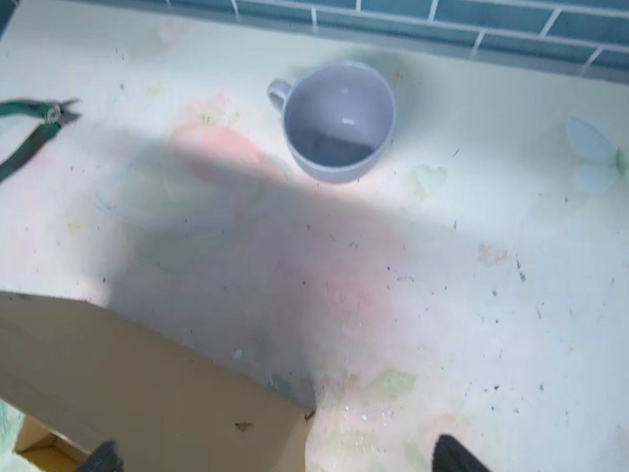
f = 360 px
the cup in-plane gripper correction:
right 3.3 inches / up 1.3 inches
forward distance from fingertips along the gripper's axis to the cup:
15.7 inches
